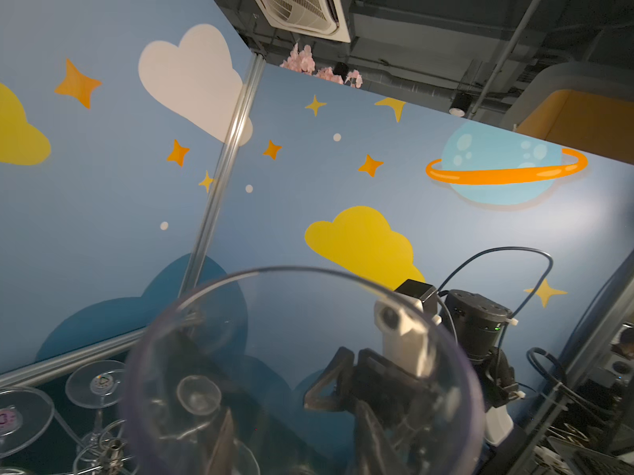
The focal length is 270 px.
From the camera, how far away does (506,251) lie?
0.688m

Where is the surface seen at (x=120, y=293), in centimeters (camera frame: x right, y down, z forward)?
(-54.2, 14.3, 66.7)

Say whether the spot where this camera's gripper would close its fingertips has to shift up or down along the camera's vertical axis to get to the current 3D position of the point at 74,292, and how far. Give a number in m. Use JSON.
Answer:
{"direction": "down", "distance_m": 0.056}

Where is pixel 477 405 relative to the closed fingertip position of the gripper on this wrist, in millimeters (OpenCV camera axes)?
(64, -7, 3)

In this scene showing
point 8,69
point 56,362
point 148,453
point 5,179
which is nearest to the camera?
point 148,453

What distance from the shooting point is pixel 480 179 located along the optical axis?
70.5cm

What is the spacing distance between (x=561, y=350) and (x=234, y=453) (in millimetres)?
846

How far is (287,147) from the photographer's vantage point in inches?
32.79

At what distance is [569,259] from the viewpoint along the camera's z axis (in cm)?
66.0

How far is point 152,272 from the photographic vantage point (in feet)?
2.457

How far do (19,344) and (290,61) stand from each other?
100.9 centimetres

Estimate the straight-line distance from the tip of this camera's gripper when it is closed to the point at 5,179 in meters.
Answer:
0.601

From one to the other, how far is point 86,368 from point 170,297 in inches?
23.55

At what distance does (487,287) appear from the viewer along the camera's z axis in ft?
2.281

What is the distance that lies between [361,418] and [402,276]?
2.265 ft

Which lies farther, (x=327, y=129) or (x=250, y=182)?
(x=250, y=182)

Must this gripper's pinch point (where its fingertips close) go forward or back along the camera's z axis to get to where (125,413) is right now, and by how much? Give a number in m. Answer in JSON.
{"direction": "back", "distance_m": 0.028}

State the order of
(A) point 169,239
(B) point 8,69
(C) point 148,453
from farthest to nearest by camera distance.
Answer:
1. (A) point 169,239
2. (B) point 8,69
3. (C) point 148,453

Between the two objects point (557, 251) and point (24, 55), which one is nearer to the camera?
point (24, 55)

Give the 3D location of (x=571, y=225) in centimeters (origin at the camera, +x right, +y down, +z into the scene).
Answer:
(55.8, -2.1, 66.2)

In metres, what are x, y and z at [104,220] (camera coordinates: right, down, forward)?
(-0.486, -0.037, 0.562)

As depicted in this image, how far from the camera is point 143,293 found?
743mm

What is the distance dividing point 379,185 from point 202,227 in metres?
0.580

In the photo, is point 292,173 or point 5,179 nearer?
point 5,179

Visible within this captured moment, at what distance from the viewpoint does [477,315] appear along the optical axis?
294 mm

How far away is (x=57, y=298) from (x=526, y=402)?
1106 mm

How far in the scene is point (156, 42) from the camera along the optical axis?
0.553 meters
